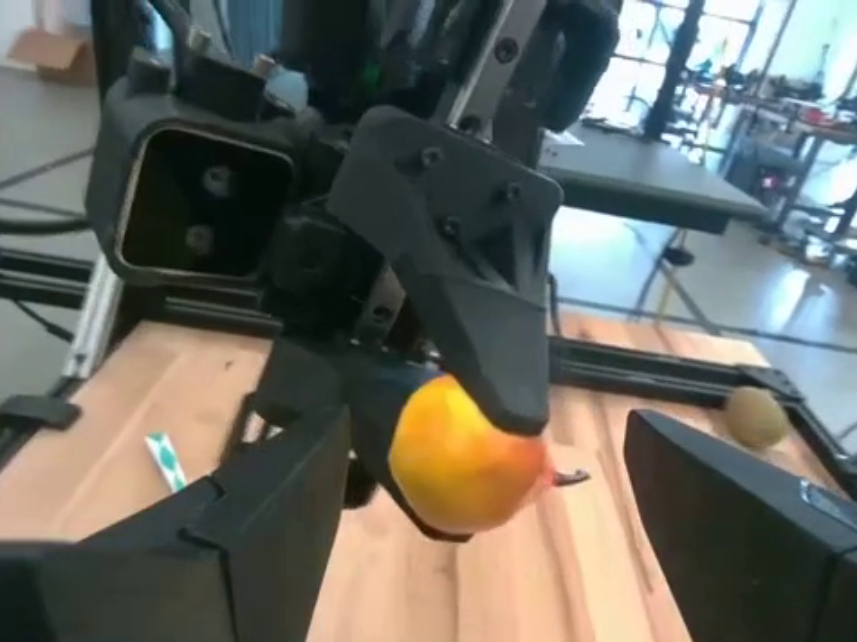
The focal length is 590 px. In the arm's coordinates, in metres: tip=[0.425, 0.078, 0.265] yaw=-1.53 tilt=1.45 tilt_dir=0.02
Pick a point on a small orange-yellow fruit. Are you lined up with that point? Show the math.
Small orange-yellow fruit: at (459, 449)
Spot straight below the gripper: (501, 427)
Offset right in the image ~ -0.007 m
Offset up in the image ~ -0.003 m
Image right, in the arm's axes = (cos(yaw), sin(yaw)) = (cos(-1.53), sin(-1.53)) = (0.041, -0.999)
Image up, in the arm's axes = (-sin(yaw), cos(yaw)) = (0.999, 0.041)
Move = offset right * image right + offset up * image up = -0.007 * (0.041, -0.999) + (-0.003) * (0.999, 0.041) = (-0.003, 0.007) m
Target = tip + move = (0.425, 0.078) + (-0.003, 0.007) = (0.422, 0.085) m
Distance to move = sqrt((-0.003)**2 + 0.007**2) = 0.008 m
Lined up (within 0.02 m)? 0.008 < 0.02, so yes
